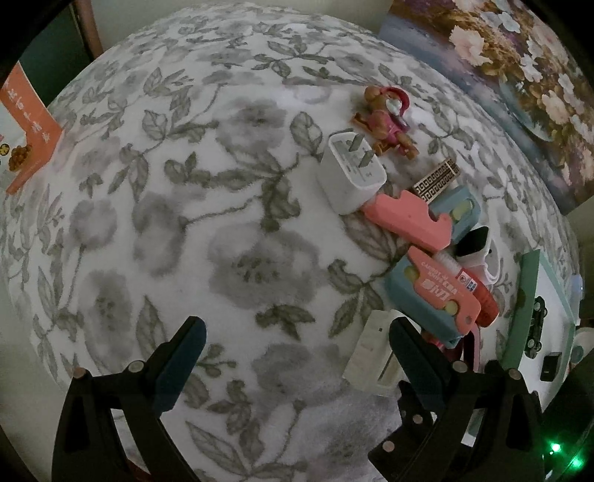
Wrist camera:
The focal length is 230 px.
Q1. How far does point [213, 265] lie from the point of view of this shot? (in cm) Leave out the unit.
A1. 14.2

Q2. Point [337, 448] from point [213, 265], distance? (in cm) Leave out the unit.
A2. 16.3

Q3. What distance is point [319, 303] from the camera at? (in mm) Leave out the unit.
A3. 145

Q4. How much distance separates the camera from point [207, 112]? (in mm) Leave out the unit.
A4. 168

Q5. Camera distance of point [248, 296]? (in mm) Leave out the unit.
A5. 140

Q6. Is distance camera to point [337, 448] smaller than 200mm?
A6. Yes

